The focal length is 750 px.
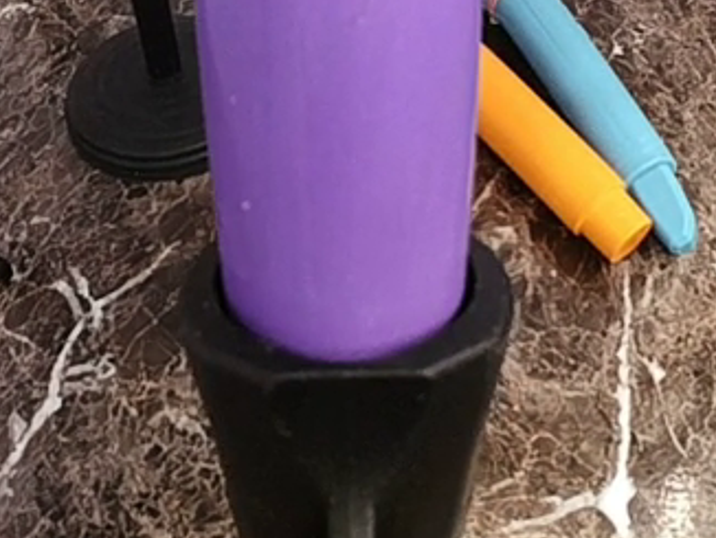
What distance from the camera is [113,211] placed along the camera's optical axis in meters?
0.329

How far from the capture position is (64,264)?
312mm

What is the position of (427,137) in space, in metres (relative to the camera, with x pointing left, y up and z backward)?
(-0.007, 0.012, -0.070)

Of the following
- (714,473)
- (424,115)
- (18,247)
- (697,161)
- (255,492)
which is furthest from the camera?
(697,161)

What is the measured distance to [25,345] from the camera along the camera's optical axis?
0.950ft

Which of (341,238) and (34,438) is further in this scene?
(34,438)

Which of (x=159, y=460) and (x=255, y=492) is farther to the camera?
(x=159, y=460)

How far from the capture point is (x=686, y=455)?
10.43 inches

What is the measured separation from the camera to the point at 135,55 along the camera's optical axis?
14.23 inches

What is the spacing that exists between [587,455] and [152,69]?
261 mm

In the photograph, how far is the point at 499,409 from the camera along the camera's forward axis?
10.94 inches

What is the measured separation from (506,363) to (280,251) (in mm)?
227

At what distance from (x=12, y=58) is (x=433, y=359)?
0.396m

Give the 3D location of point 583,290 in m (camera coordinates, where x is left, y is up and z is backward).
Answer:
(-0.094, -0.010, -0.307)

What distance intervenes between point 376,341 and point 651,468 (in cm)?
22.3

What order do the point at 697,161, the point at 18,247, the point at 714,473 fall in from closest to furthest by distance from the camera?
1. the point at 714,473
2. the point at 18,247
3. the point at 697,161

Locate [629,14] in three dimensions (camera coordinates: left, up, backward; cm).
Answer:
(-16.5, 15.1, -41.6)

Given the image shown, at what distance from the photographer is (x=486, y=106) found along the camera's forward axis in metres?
0.332

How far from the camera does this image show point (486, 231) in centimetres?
32.4

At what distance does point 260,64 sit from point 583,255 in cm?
27.3

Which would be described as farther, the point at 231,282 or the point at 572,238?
the point at 572,238

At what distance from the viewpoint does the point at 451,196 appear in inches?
3.00
